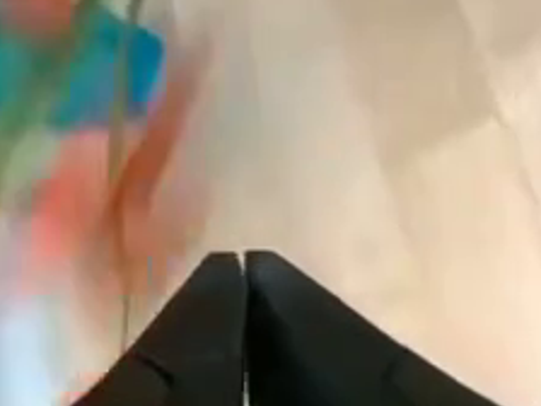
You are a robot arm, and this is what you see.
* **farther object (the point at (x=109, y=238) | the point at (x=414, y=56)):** the point at (x=109, y=238)
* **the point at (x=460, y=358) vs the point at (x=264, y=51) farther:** the point at (x=264, y=51)
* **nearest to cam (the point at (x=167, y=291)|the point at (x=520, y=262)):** the point at (x=520, y=262)
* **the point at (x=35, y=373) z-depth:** 473 mm
